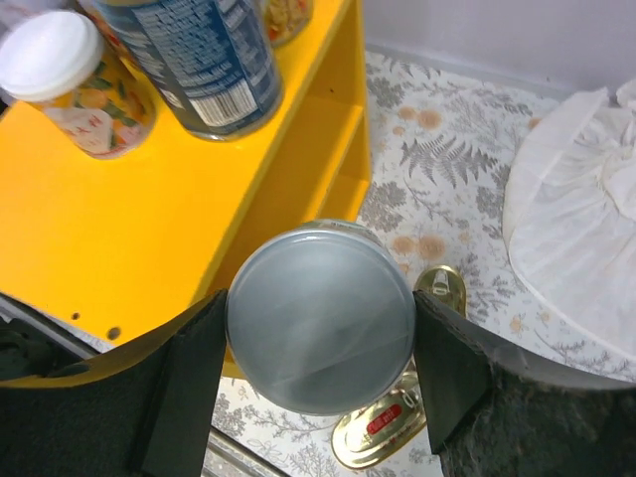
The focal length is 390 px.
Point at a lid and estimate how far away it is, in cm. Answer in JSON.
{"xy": [321, 303], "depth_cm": 12.6}
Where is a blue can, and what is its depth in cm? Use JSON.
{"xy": [204, 52], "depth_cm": 20.7}
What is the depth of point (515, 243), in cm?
56.1
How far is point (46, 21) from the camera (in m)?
0.240
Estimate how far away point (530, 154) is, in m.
0.601
